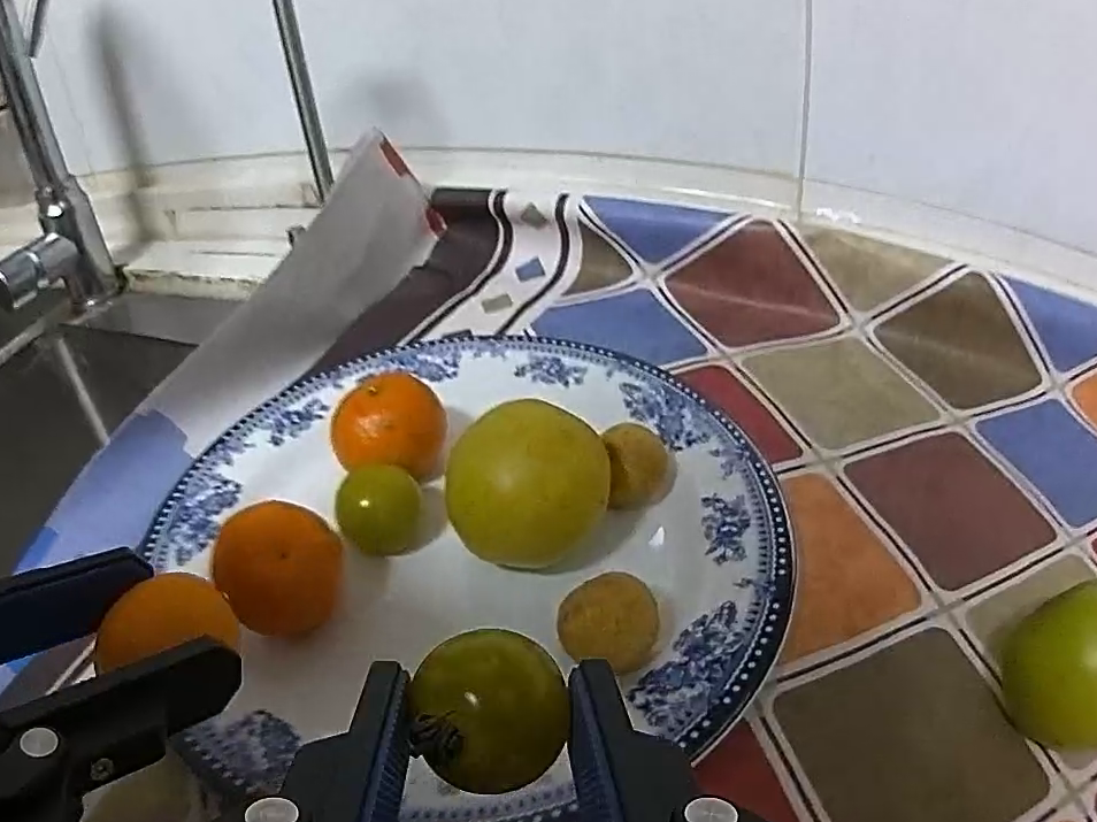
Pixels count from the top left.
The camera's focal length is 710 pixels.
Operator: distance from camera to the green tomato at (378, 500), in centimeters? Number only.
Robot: 22.5
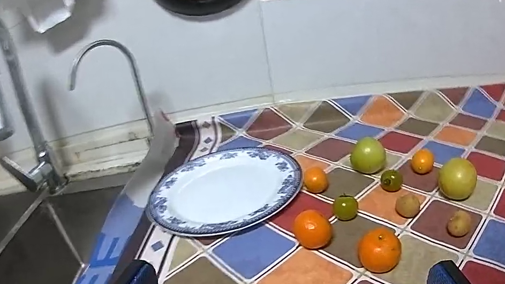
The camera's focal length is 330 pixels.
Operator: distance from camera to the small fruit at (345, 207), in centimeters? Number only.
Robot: 36.3
